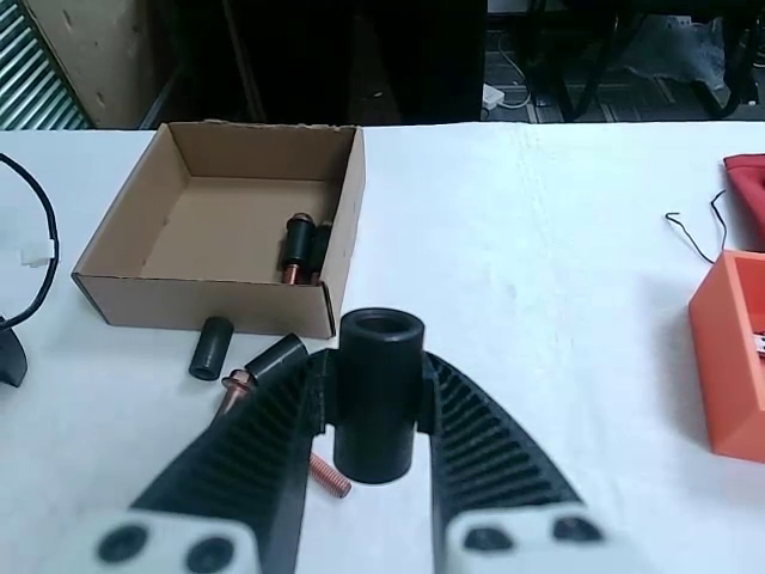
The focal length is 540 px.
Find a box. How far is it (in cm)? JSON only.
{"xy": [204, 305], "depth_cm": 31.9}
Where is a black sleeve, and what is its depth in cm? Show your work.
Position in the image: (379, 408)
Edges: (339, 393), (421, 399)
Apparent size = √((421 - 339)² + (399 - 393)²) = 82 px
Physical size ≈ 2.1 cm
Depth = focal length · physical size / apparent size = 540 · 2.1 / 82 = 13.8 cm
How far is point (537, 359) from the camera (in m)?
0.317
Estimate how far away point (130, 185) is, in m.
0.359
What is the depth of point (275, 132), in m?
0.396
